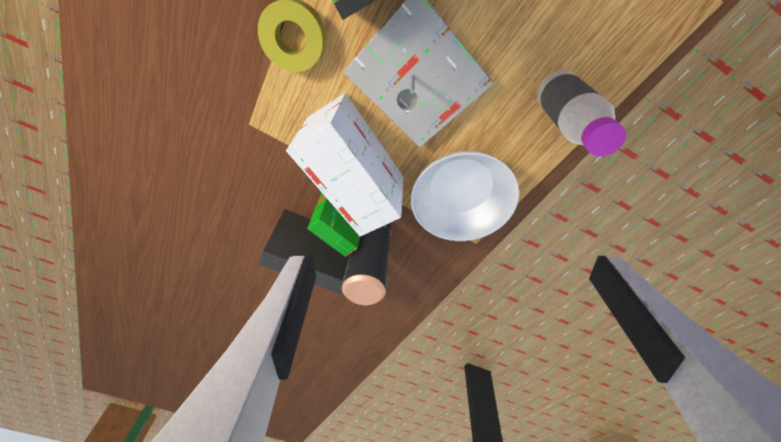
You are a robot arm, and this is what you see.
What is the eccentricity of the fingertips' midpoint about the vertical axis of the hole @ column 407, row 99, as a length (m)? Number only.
0.07
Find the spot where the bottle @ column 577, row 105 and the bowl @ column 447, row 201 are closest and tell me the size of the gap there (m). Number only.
0.07
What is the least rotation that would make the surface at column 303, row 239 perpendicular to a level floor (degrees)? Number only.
0
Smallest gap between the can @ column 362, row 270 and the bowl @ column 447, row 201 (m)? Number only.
0.05
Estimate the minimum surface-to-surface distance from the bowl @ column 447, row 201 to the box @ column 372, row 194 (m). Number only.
0.01
